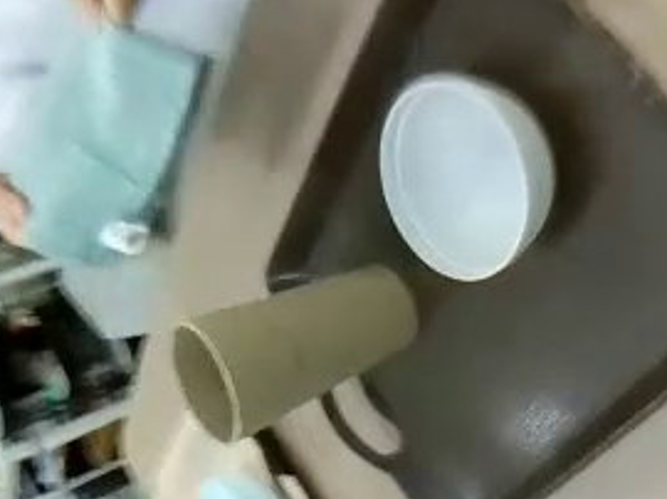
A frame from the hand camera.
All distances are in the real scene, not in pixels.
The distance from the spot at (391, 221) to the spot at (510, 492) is 21.0 centimeters.
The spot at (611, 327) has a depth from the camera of 49.7 centimeters.
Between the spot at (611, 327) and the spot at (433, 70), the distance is 19.3 centimeters.
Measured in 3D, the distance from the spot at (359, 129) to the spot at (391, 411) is 22.6 centimeters.
